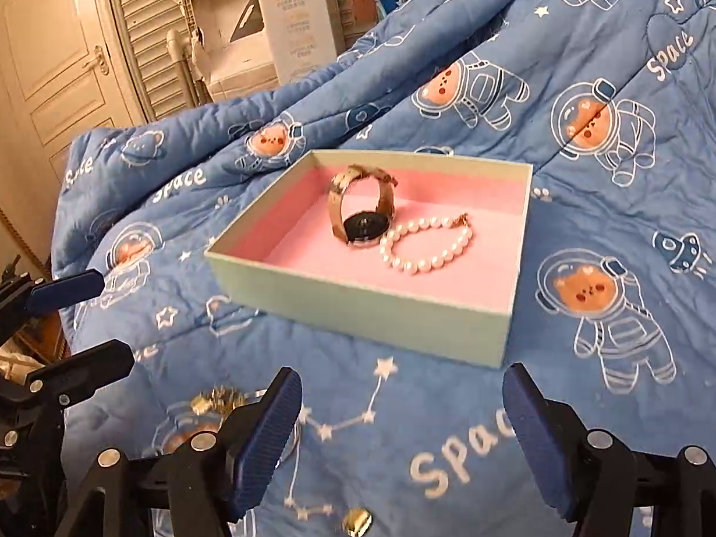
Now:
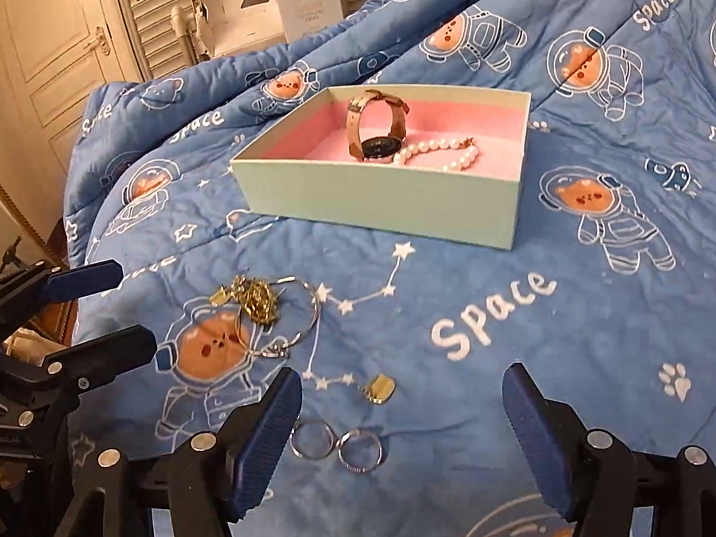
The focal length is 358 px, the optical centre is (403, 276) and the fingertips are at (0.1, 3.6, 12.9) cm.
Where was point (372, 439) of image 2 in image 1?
out of view
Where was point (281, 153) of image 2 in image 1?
[259, 240]
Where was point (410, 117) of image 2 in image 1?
[400, 188]
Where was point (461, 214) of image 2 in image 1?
[446, 337]
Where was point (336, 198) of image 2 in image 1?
[315, 306]
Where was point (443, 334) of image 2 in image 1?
[422, 469]
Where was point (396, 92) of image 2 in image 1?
[384, 163]
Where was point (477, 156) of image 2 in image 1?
[471, 239]
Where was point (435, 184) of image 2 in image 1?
[418, 309]
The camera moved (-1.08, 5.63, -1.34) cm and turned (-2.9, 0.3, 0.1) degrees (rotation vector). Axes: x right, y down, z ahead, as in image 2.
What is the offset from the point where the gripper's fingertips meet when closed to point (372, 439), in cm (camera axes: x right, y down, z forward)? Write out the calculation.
In image 1: out of view, so can't triangulate
Estimated depth ~ 13.8 cm
Right of the camera ~ -1.3 cm
Down from the camera ~ 6.8 cm
From the fingertips = (right, down, depth) - fingertips = (-1.3, 6.8, 13.8) - (0.1, 3.6, 12.9) = (-1.4, 3.2, 0.9) cm
Between the fingers? no
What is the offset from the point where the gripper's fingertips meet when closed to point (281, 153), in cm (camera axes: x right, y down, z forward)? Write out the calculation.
In image 1: (259, 240)
Lens distortion: too large to triangulate
Estimated depth ~ 27.7 cm
Right of the camera ~ -10.3 cm
Down from the camera ~ -10.4 cm
From the fingertips = (right, down, depth) - fingertips = (-10.3, -10.4, 27.7) - (0.1, 3.6, 12.9) = (-10.4, -14.0, 14.8) cm
Between the fingers? no
